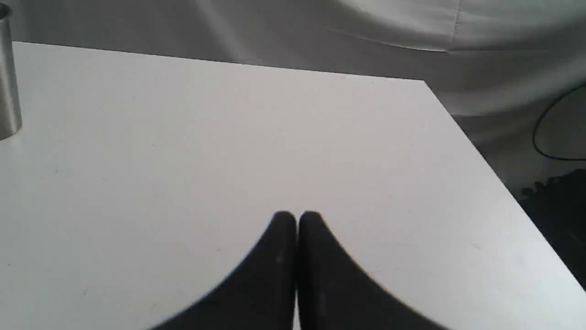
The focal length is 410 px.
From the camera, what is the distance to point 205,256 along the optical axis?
33.7cm

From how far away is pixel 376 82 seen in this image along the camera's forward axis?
73.4 centimetres

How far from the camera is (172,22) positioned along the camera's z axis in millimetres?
850

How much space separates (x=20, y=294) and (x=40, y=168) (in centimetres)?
14.6

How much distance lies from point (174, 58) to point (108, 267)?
424 mm

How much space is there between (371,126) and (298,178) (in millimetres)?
184

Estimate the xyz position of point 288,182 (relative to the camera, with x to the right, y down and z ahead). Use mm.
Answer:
(-6, 29, 441)

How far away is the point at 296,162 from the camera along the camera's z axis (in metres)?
0.475

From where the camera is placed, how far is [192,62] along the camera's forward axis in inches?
26.06

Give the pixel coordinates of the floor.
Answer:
[558, 151]

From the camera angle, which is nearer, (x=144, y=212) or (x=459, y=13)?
(x=144, y=212)

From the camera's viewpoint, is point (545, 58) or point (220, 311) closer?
point (220, 311)

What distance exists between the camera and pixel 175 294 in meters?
0.302

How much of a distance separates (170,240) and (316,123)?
280 mm

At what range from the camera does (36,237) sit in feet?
1.059

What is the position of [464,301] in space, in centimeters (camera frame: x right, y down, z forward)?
(14.4, 12.4, 34.8)

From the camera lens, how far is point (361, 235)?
39.3 centimetres
